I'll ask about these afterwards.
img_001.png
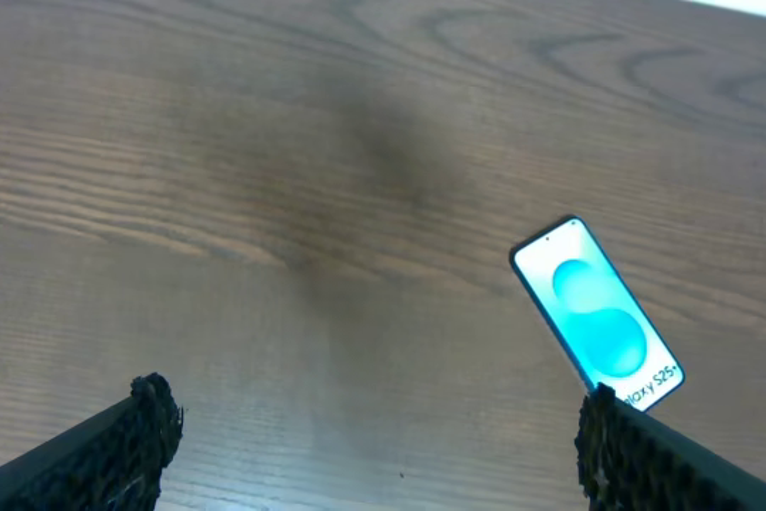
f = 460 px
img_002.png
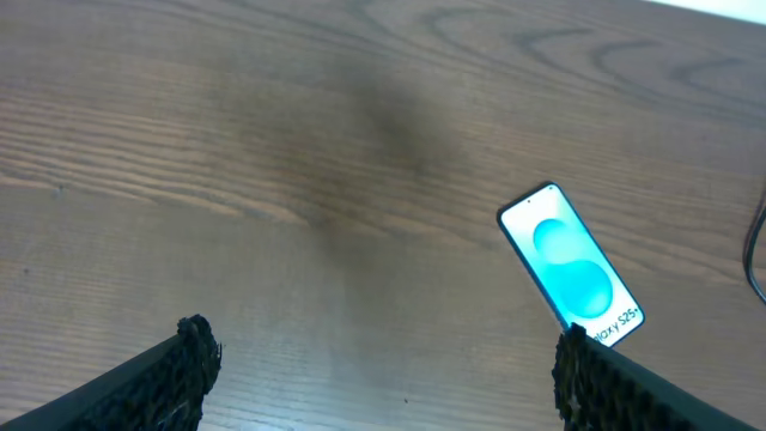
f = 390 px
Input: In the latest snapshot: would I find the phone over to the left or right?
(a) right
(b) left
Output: (a) right
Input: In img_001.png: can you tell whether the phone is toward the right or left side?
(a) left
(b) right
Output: (b) right
